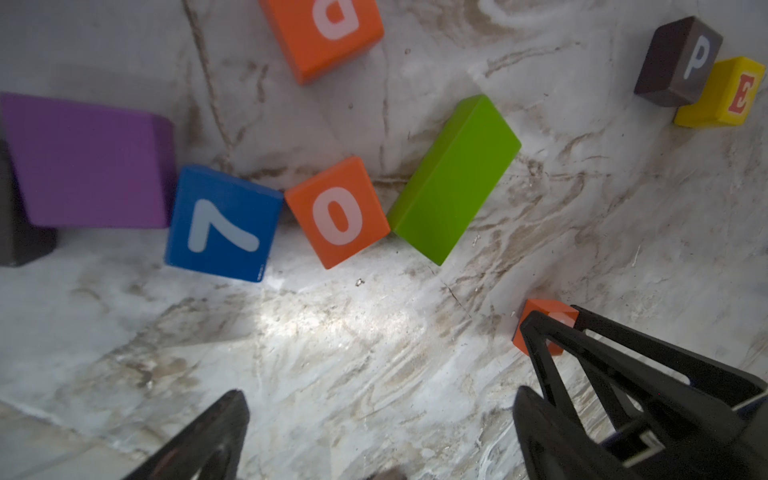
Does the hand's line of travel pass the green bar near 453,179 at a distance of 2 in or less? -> no
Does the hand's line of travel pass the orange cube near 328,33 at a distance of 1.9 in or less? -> no
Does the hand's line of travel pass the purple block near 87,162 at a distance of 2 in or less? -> no
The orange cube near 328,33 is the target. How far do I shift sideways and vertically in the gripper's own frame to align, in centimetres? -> left: 1.5; up: 10.5
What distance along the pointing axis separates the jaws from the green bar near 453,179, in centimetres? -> 4.6
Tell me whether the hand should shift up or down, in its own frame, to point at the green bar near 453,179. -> up
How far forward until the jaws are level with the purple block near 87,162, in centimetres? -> 1.0
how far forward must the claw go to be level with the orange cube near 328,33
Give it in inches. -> 1.4
